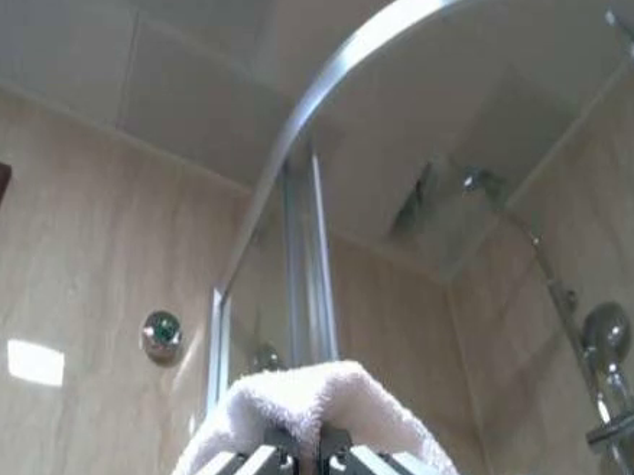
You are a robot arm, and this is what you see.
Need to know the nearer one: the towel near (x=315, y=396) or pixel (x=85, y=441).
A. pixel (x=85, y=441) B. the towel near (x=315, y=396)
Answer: B
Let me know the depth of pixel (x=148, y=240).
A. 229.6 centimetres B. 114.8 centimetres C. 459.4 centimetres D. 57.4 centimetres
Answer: B
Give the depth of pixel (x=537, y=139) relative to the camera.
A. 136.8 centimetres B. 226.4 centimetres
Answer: A
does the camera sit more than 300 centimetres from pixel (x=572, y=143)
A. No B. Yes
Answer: A
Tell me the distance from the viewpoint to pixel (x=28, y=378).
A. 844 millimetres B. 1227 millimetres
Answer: A
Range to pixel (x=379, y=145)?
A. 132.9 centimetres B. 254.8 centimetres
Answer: A
